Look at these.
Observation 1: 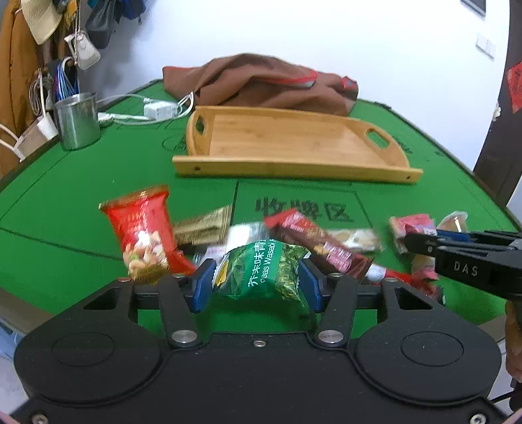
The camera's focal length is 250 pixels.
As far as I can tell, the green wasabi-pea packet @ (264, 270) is 14.0 cm from the camera.
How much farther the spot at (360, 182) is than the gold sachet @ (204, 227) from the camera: 13.8 cm.
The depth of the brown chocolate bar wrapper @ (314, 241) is 18.6 cm.
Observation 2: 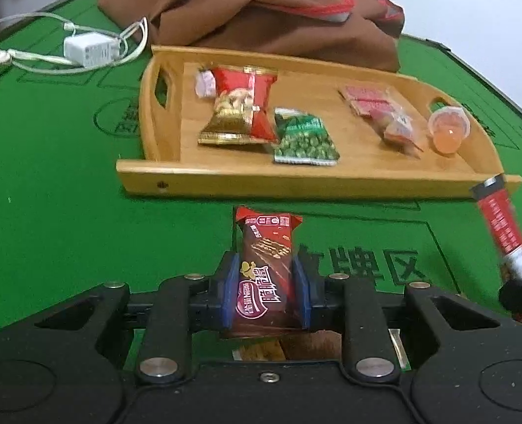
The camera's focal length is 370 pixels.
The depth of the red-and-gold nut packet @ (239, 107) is 28.4 cm.
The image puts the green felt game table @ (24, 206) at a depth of 22.0 cm.
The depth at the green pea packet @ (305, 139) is 28.3 cm.
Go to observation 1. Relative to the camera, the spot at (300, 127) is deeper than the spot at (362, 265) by 29.7 cm.
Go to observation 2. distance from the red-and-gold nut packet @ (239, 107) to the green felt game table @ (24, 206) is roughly 18.1 cm
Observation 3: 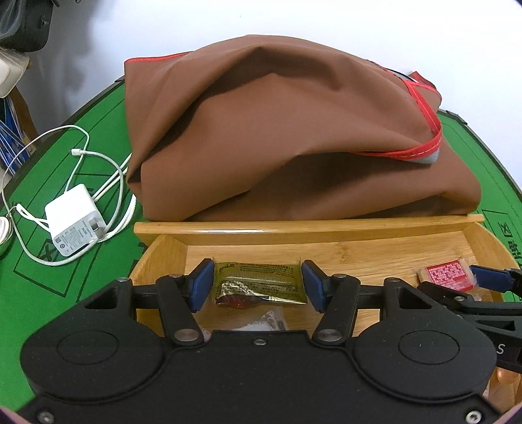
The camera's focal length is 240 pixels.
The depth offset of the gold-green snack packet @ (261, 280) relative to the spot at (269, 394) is 11.6 cm.
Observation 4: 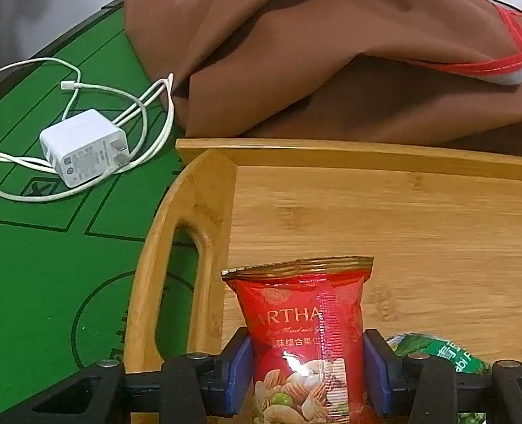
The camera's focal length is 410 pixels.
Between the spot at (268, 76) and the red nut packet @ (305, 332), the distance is 17.6 cm.
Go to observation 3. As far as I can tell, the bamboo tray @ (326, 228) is 18.4 cm from the camera.
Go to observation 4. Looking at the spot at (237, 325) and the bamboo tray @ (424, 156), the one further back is the bamboo tray @ (424, 156).
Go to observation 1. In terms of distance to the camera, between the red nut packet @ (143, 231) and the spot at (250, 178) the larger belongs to the spot at (250, 178).
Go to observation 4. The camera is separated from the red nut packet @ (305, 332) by 13.1 cm.
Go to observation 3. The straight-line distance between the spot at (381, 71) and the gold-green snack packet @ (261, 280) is 25.8 cm.
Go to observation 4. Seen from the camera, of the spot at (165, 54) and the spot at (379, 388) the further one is the spot at (165, 54).
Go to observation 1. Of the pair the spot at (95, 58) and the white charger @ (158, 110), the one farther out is the spot at (95, 58).
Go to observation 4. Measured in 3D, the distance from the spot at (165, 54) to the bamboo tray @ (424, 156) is 26.6 cm.
